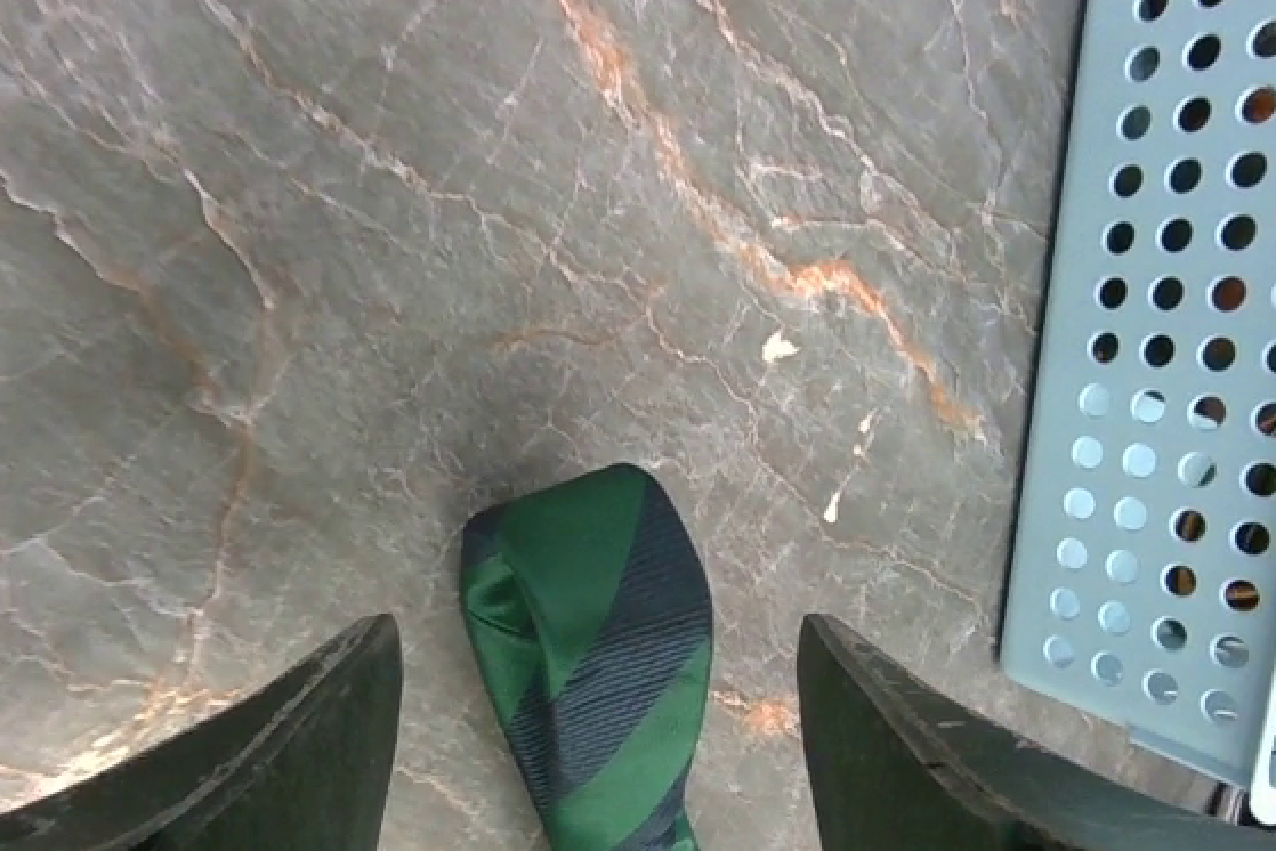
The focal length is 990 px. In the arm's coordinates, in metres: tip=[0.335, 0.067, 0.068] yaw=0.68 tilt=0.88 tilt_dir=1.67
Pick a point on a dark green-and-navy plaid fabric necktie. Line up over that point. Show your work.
Dark green-and-navy plaid fabric necktie: pixel (585, 594)
Going straight down, the gripper lands at: (542, 616)
Offset right in the image ≈ 0.007 m
Offset up in the image ≈ 0.002 m
Image right, in the arm's axes = (cos(yaw), sin(yaw)) = (cos(0.68), sin(0.68)) = (0.778, 0.629)
Image up, in the arm's axes = (-sin(yaw), cos(yaw)) = (-0.629, 0.778)
Move = offset right · image right + offset up · image up = 0.007 · (0.778, 0.629) + 0.002 · (-0.629, 0.778) = (0.004, 0.006) m
Goal = tip + move = (0.335, 0.067) + (0.004, 0.006) = (0.339, 0.073) m
Distance to move = √(0.004² + 0.006²) = 0.007 m
Lined up already (within 0.02 m)? 0.007 < 0.02, so yes
